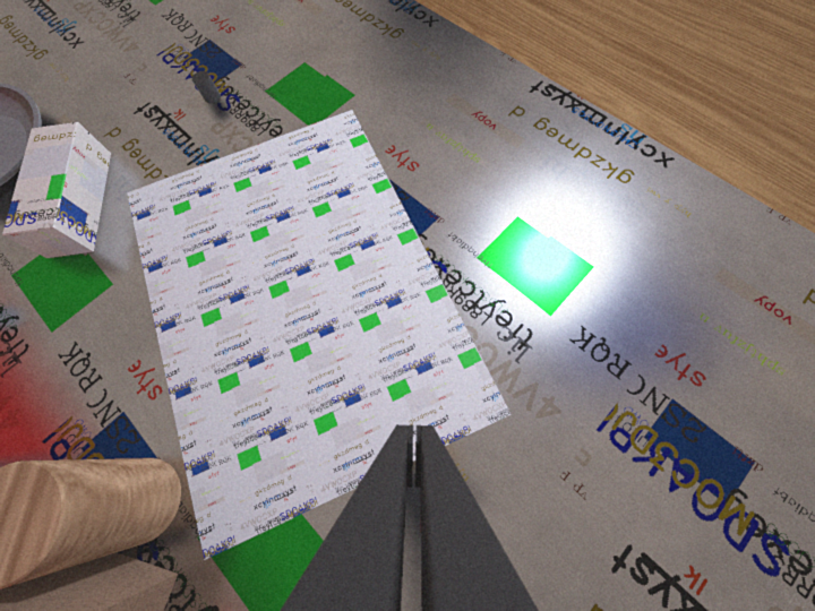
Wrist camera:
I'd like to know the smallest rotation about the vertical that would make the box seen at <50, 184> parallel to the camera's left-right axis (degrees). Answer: 83
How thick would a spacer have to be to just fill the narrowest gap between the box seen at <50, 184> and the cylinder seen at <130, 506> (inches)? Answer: 6.9
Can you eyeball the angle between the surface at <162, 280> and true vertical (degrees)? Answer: 90
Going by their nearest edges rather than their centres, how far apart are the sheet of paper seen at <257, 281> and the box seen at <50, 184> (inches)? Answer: 0.8
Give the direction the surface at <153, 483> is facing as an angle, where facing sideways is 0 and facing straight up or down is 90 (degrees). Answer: 0
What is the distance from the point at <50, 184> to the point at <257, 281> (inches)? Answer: 6.8
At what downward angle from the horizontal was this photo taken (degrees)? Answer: 69
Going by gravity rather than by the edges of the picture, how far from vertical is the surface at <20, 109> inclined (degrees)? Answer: 62
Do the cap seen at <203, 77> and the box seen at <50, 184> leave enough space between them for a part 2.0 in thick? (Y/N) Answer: Y
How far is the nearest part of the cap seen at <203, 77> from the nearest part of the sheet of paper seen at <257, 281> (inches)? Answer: 2.7
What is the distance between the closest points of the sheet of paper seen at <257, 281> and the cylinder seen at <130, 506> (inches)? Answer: 0.2
